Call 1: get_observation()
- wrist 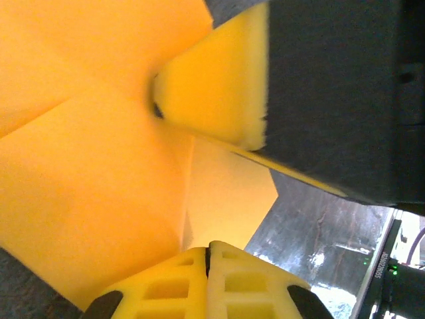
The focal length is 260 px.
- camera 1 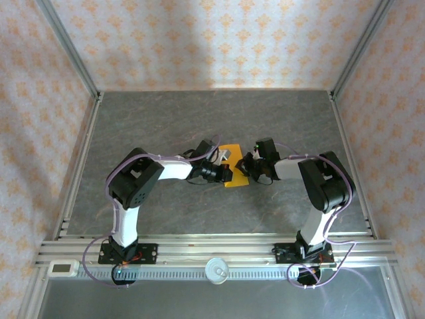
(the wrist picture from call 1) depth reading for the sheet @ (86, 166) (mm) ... 70
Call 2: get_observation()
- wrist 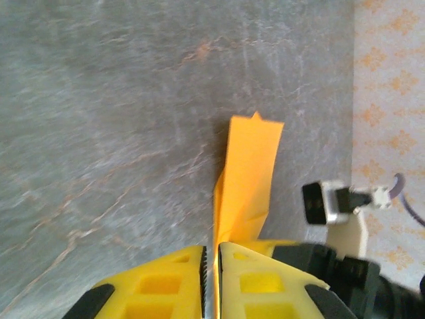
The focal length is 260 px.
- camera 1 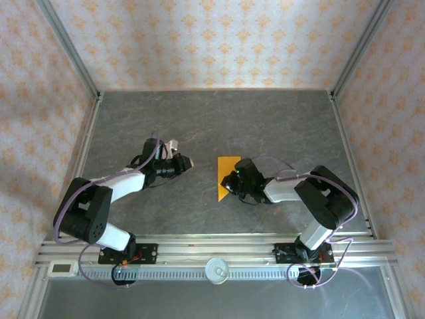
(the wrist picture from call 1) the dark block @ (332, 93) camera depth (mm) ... 59
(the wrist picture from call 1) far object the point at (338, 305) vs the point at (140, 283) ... point at (338, 305)
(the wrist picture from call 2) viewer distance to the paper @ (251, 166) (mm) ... 246
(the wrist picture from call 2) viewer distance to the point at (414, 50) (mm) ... 600
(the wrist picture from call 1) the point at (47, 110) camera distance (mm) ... 63
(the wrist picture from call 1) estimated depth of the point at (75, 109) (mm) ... 68
